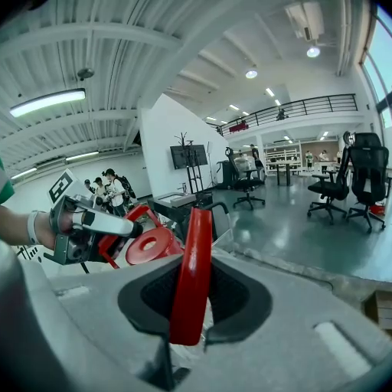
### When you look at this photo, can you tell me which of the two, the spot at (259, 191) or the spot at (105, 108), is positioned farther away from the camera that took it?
The spot at (259, 191)

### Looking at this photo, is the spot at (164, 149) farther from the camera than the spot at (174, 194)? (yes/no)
Yes

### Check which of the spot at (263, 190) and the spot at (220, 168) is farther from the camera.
The spot at (220, 168)

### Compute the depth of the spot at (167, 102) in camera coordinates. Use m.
2.94 m

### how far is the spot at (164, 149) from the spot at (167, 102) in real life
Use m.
1.61 m

